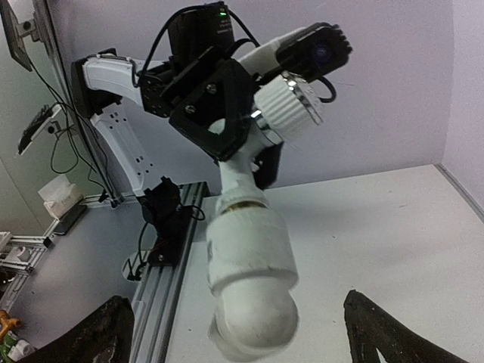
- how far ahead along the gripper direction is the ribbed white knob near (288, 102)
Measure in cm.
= 8
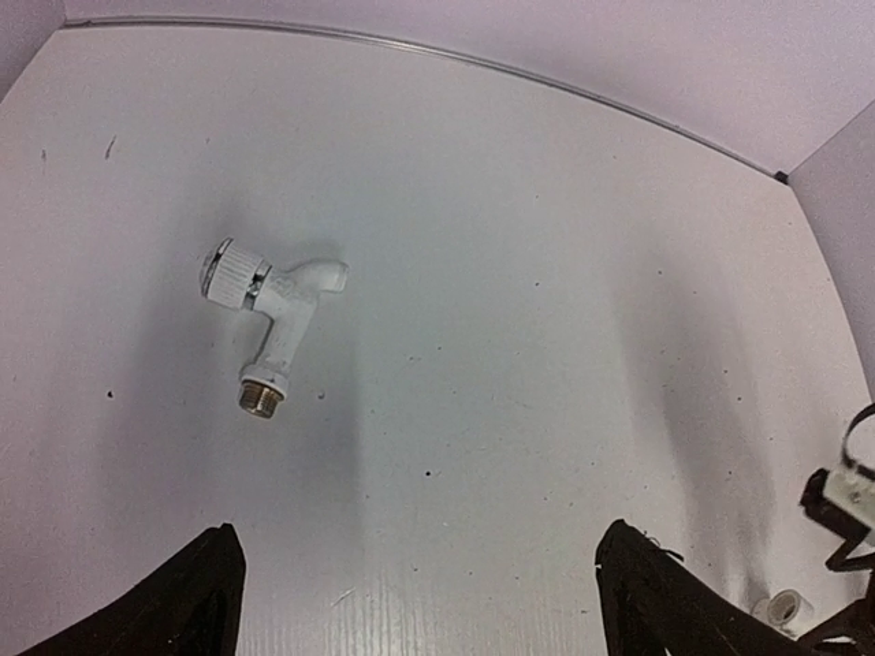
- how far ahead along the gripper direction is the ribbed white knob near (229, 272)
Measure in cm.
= 17
